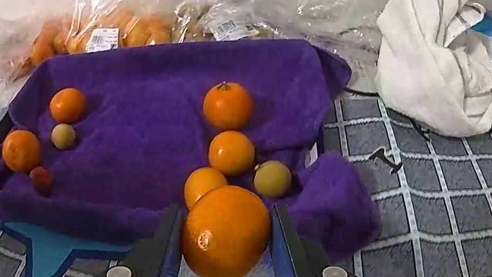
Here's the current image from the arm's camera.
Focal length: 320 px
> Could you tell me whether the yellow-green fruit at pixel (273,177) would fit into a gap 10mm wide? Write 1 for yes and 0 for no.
0
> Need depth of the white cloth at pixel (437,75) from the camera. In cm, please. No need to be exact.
I'd estimate 22cm.
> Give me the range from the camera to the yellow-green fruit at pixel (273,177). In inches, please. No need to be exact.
It's about 9in away.
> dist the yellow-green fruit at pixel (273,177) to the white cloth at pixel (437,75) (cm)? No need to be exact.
About 16cm.
